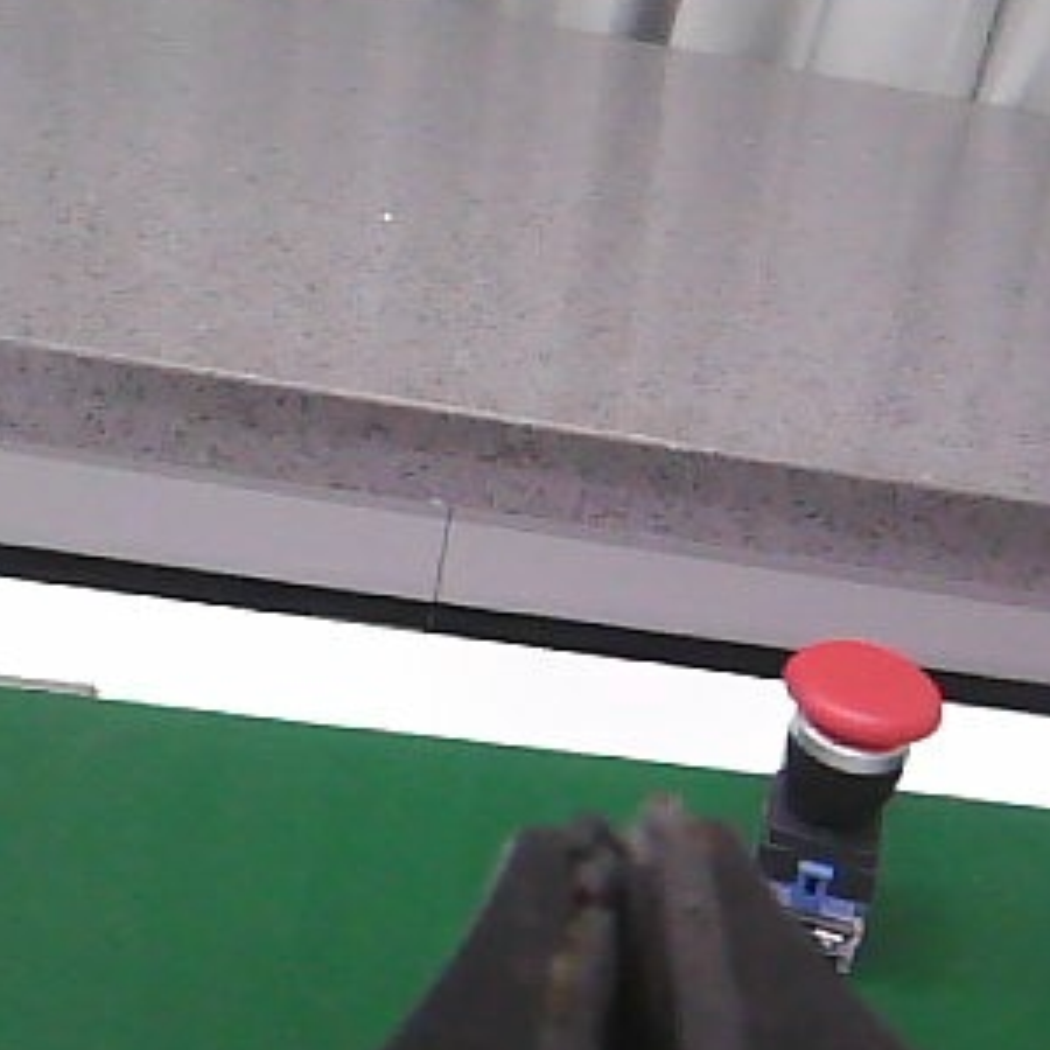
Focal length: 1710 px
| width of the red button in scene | 1.3 in |
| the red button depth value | 14.6 in |
